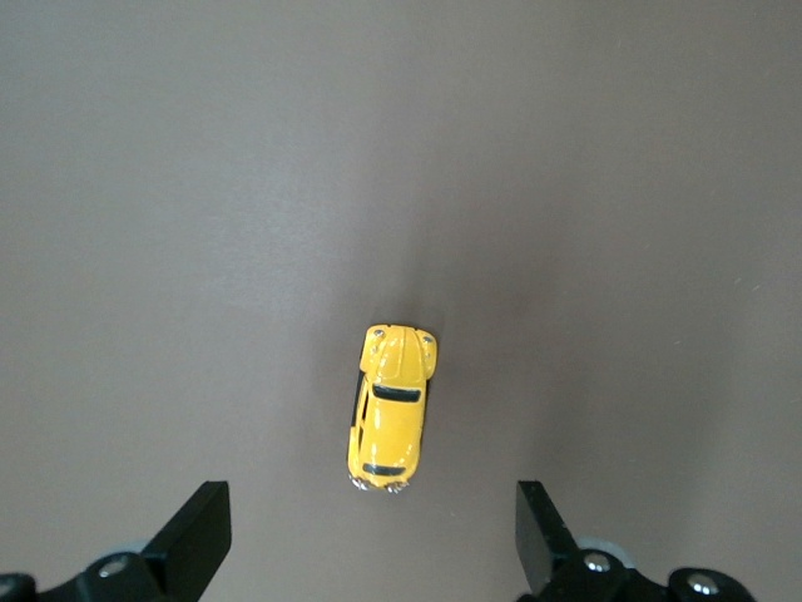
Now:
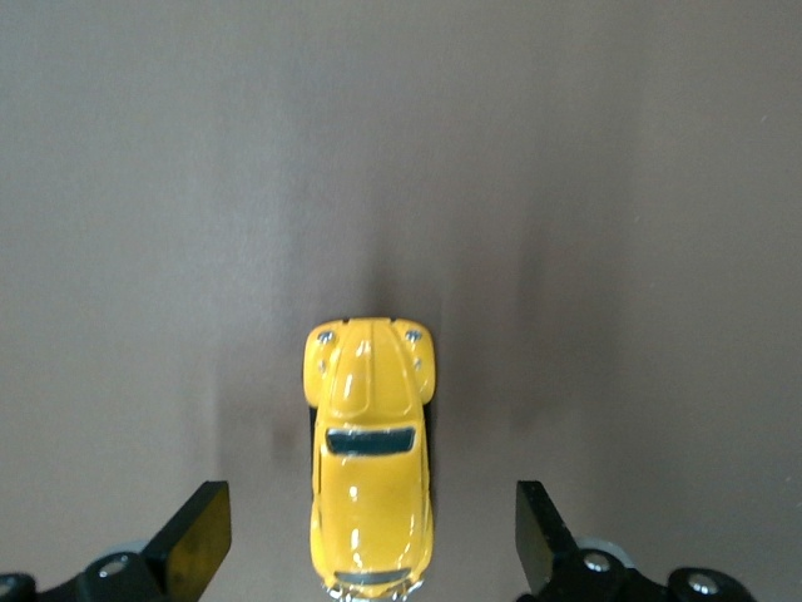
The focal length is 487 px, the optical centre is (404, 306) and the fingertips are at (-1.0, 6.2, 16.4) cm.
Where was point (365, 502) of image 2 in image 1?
[386, 426]
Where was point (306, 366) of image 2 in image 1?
[365, 348]
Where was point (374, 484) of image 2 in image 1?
[393, 417]
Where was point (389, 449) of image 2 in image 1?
[405, 399]
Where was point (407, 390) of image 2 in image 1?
[420, 370]
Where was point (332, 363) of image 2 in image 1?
[381, 348]
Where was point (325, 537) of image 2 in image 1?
[361, 445]
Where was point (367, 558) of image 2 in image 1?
[379, 459]
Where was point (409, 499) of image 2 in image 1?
[410, 432]
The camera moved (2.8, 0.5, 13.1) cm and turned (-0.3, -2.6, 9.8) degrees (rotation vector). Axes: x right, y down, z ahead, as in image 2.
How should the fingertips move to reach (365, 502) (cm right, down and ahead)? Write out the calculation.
Same point in image 1: (386, 426)
Lens distortion: small
Without the rotation = (386, 426) rotated by (0.3, 2.6, -9.8) degrees = (428, 423)
Parallax in y = 423 − 502 = -79 px
Pixels from centre = 423 − 306 = 117 px
Depth = (focal length × move down − pixels from centre × move ahead) / parallax = (487 × 0.5 − 117 × 13.1) / (-79) = (243.5 − 1532.7) / (-79) = -1289.2 / (-79) = 16.3 cm
Right of the camera = (x − centre x) × depth / focal length = (365 − 404) × 16.3 / 487 = -1.3 cm
Down from the camera = (y − centre y) × depth / focal length = (502 − 306) × 16.3 / 487 = 6.6 cm
Offset = (right, down, depth) − fingertips = (-1.3, 6.6, 16.3) − (-1.0, 6.2, 16.4) = (-0.3, 0.4, -0.1) cm
Between the fingers? yes
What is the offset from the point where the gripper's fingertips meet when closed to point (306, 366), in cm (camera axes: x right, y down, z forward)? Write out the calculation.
Same point in image 1: (365, 348)
Lens distortion: small
Without the rotation = (365, 348) rotated by (0.3, 2.6, -9.8) degrees = (395, 349)
Parallax in x = 395 − 306 = 89 px
Pixels from centre = 395 − 404 = -9 px
Depth = (focal length × move right − pixels from centre × move ahead) / parallax = (487 × 2.8 − (-9) × 13.1) / 89 = (1363.6 − (-117.9)) / 89 = 1481.5 / 89 = 16.6 cm
Right of the camera = (x − centre x) × depth / focal length = (306 − 404) × 16.6 / 487 = -3.3 cm
Down from the camera = (y − centre y) × depth / focal length = (366 − 306) × 16.6 / 487 = 2.0 cm
Offset = (right, down, depth) − fingertips = (-3.3, 2.0, 16.6) − (-1.0, 6.2, 16.4) = (-2.3, -4.2, 0.2) cm
Between the fingers? no
